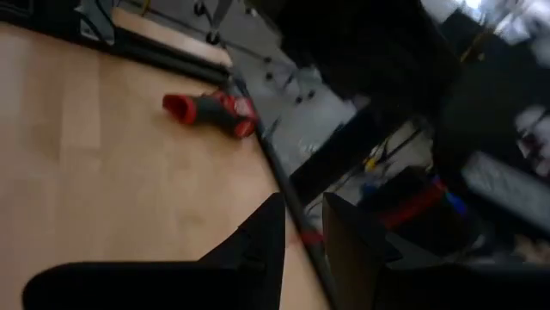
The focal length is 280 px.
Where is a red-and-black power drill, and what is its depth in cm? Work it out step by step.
Position in the image: (220, 108)
Edges: (164, 96), (256, 121)
Span in pixels = sqrt((256 - 164)^2 + (121 - 96)^2) = 95 px
Real span: about 17.0 cm
Distance from the camera = focal length * real span / span in pixels = 280 * 17.0 / 95 = 50.1 cm
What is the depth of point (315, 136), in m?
2.651
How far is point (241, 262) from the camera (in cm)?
5.7
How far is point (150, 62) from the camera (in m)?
0.545
